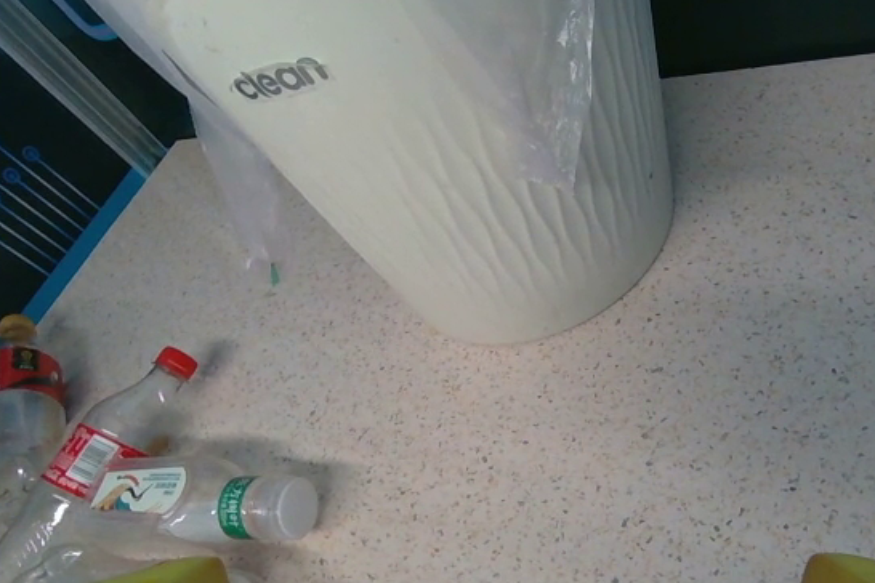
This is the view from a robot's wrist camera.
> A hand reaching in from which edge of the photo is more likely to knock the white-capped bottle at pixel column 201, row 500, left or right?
left
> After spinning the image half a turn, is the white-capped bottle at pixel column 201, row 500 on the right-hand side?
yes
